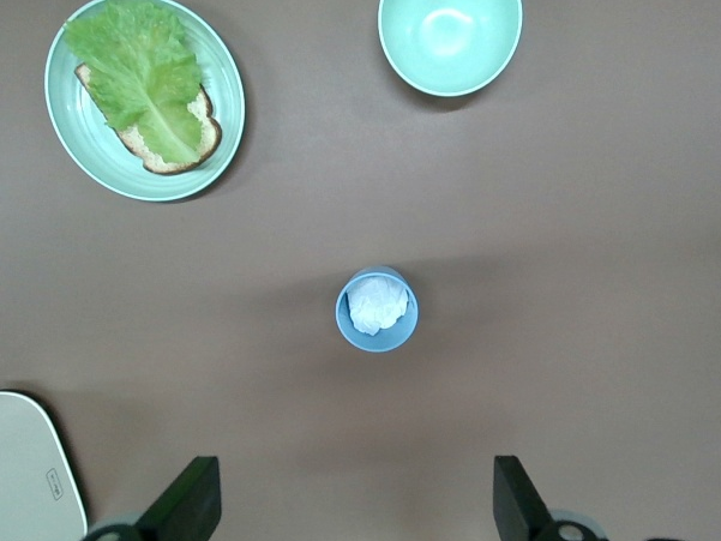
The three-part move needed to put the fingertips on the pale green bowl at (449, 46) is 2.9 inches right, 11.2 inches up and 13.3 inches forward.
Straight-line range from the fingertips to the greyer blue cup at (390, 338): 12.6 inches.
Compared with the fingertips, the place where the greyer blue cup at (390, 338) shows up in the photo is higher.
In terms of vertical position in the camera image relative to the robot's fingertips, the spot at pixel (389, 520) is further down.
